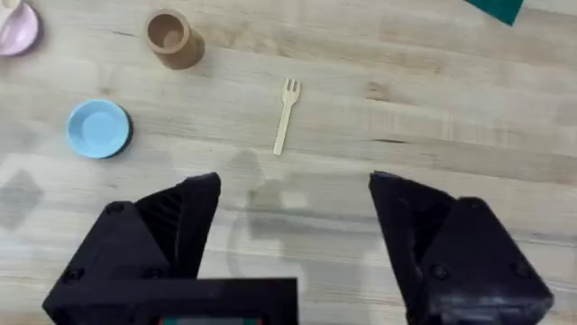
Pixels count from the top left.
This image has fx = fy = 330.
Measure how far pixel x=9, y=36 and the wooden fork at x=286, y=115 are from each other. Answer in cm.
about 38.5 centimetres

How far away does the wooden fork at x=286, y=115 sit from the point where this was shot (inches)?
about 18.4 inches

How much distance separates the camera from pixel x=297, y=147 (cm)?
about 46.9 centimetres

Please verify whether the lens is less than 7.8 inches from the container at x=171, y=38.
no

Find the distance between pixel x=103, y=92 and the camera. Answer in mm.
about 452 millimetres

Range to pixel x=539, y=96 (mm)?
about 511 millimetres

